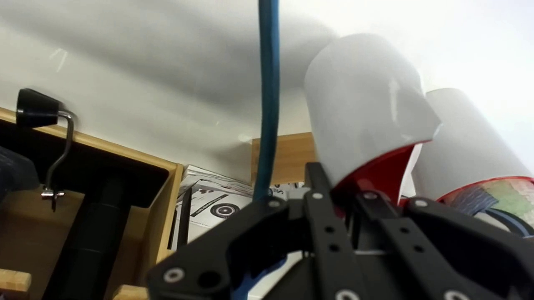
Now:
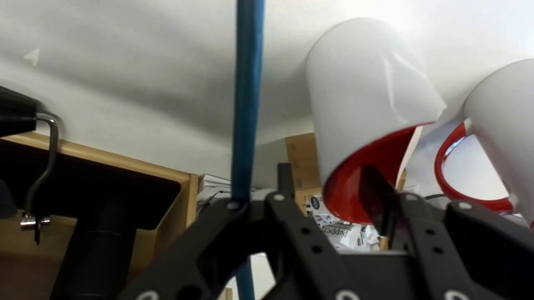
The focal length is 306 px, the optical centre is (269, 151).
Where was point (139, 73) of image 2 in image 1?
[136, 86]
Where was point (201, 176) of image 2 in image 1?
[185, 166]
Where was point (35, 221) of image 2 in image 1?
[52, 193]
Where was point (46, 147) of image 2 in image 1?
[64, 136]
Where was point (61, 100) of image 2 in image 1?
[77, 102]
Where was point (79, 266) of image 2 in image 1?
[84, 229]
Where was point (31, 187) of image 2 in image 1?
[50, 166]
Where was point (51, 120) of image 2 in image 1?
[69, 116]
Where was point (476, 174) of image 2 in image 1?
hidden
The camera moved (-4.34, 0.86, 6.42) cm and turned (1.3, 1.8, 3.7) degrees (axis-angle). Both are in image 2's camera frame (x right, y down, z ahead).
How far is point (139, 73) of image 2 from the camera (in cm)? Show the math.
Match in image 1: (136, 86)
Lens distortion: small
Without the rotation = (136, 86) rotated by (-1.3, -1.8, -3.7) degrees = (121, 101)
Disparity in y = 101 - 73 = 28 px
Pixels from centre = 101 - 151 = -50 px
Depth = (focal length * move down - pixels from centre * move ahead) / disparity = (306 * 0.86 - (-50) * 6.42) / 28 = (263.16 - (-321)) / 28 = 584.16 / 28 = 20.9 cm
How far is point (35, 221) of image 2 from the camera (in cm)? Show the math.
Match in image 1: (52, 193)
Lens distortion: small
Without the rotation = (52, 193) rotated by (-1.3, -1.8, -3.7) degrees = (40, 216)
Disparity in x = 40 - 35 = 5 px, too small to triangulate
Depth ≈ 27.6 cm
